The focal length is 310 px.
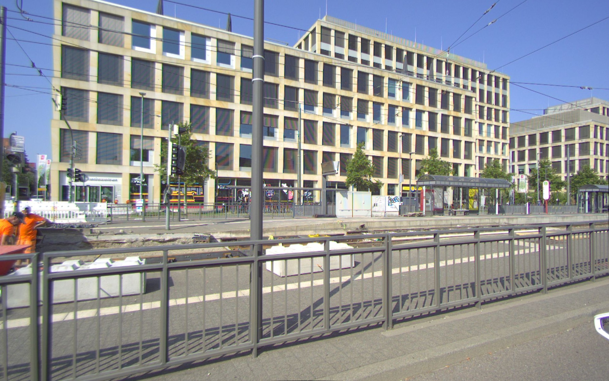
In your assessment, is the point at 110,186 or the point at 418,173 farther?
the point at 418,173

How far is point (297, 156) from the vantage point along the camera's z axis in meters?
33.6

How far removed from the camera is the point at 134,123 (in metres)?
31.4

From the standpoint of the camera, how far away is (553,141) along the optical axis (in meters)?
78.0

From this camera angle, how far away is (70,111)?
29.0m

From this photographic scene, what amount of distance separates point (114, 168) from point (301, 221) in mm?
23805

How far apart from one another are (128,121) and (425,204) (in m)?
28.8

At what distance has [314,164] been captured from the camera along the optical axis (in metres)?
40.5

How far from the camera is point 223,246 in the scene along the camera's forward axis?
11810 millimetres

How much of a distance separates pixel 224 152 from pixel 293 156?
8.64 metres

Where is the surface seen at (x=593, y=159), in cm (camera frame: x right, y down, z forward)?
(6716, -745, 7307)

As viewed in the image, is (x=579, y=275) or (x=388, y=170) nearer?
(x=579, y=275)

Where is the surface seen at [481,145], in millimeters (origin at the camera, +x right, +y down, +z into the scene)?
(40242, -10376, 71782)

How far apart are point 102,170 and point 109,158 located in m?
1.23

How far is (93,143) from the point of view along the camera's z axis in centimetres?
2964

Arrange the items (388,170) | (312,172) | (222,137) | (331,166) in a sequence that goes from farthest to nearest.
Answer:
(388,170) → (312,172) → (222,137) → (331,166)

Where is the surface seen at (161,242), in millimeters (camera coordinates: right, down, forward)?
(-5946, 1937, 12786)

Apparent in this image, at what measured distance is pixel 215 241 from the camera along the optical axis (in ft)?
44.3

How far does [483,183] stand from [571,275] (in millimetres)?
21448

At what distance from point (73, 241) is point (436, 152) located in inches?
1928

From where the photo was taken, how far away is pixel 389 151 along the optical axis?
45.6 metres

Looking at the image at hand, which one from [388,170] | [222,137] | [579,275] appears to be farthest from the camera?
[388,170]
